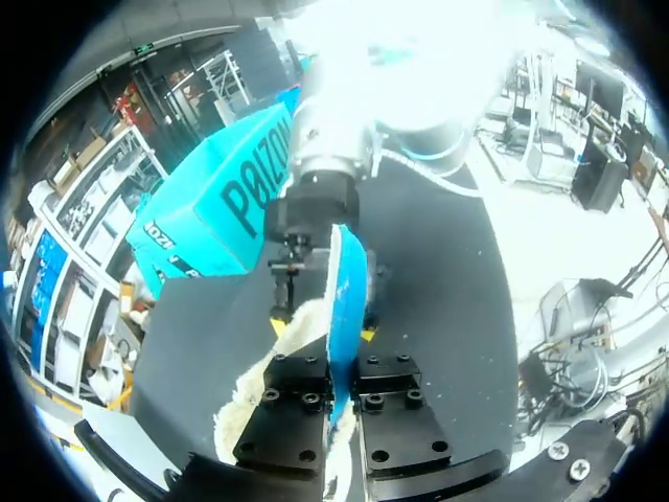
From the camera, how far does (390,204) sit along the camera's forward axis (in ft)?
1.13

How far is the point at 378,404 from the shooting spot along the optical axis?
0.06 metres

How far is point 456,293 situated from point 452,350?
70 mm

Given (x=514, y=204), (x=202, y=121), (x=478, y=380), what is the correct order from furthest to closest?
(x=202, y=121) > (x=514, y=204) > (x=478, y=380)

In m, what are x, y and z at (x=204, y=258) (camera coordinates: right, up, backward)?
(-0.226, -0.001, -0.316)

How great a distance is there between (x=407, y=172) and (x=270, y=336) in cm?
36.2

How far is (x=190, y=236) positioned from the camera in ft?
0.88

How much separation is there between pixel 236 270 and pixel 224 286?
1.47 inches

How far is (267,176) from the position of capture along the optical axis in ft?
1.31

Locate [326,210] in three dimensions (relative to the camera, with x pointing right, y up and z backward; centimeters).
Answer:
(-1.2, 4.0, -18.6)

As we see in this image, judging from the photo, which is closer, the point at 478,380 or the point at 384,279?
the point at 478,380

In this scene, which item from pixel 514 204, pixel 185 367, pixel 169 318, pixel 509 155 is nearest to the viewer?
pixel 185 367

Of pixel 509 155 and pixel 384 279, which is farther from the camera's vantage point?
pixel 509 155

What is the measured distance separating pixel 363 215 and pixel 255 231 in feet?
0.61

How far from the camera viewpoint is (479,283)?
0.23 meters

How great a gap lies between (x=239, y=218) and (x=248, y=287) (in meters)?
0.11

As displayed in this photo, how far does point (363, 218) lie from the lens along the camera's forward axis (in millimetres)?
340

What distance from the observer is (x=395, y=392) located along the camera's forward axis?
7.3 cm

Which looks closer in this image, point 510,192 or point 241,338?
point 241,338

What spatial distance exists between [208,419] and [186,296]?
235 mm

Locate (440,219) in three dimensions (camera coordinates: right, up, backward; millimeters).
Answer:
(149, 58, -303)

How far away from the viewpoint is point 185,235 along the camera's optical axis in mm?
268

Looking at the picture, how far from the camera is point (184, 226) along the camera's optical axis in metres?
0.25
